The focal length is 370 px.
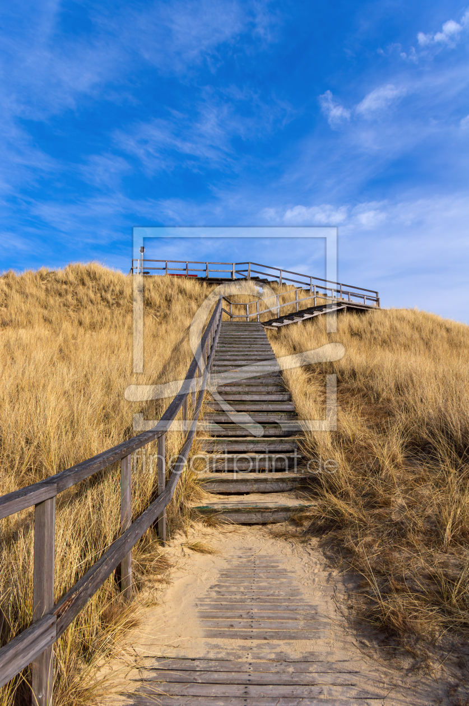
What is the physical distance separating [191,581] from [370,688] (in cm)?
171

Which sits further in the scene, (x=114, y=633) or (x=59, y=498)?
(x=59, y=498)

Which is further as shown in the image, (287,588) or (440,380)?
(440,380)

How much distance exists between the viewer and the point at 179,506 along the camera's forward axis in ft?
14.7

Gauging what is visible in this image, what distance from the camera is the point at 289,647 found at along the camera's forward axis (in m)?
2.57

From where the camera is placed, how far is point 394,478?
450 cm

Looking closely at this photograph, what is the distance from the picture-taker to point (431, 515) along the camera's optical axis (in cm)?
382

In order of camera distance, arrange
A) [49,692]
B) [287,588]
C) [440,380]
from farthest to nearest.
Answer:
[440,380]
[287,588]
[49,692]

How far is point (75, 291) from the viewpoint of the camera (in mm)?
17516

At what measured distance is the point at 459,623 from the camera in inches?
102

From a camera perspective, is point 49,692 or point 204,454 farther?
point 204,454

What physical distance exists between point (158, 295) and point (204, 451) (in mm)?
14145

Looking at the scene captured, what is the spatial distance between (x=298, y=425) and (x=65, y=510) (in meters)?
4.25

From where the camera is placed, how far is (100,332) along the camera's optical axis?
1261 centimetres

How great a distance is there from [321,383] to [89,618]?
7.37 meters

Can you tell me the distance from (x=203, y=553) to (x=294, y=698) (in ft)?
6.28

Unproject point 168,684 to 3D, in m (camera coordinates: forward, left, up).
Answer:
(2.24, 0.40, -2.00)

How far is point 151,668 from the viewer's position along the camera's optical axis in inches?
92.9

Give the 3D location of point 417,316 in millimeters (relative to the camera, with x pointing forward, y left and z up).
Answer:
(17781, -8774, 1731)

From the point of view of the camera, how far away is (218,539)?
13.9 ft

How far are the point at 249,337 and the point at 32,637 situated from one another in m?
10.9

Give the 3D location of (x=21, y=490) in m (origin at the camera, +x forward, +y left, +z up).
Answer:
(1.60, 0.92, -0.59)

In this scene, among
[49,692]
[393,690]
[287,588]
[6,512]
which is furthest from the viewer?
[287,588]
